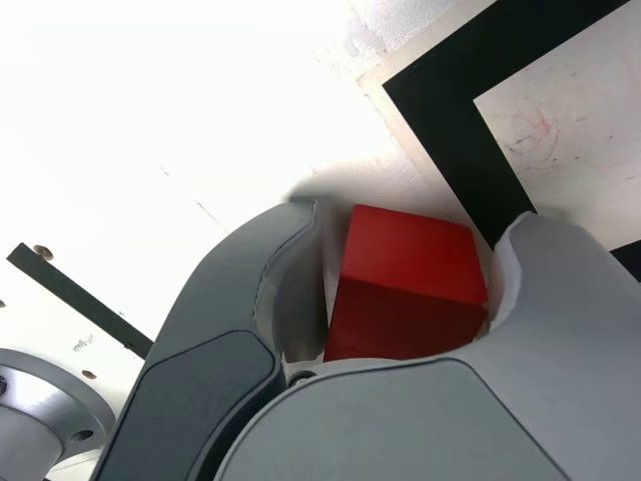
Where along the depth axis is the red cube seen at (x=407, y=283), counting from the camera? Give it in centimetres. 10.5cm
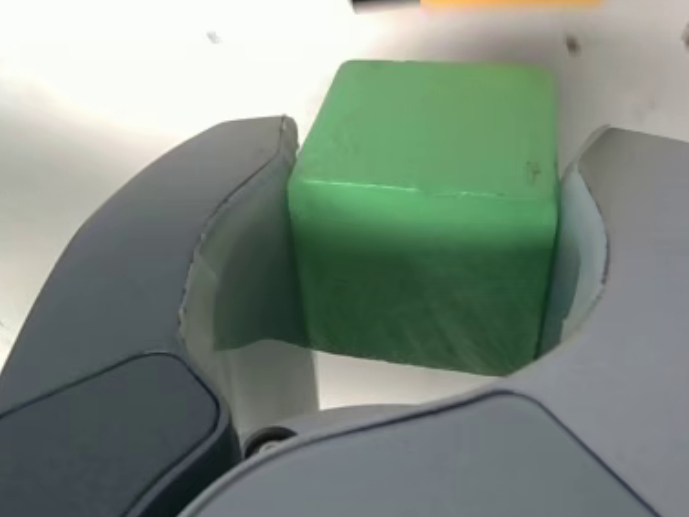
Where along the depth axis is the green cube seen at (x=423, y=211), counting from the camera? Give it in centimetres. 10.4cm
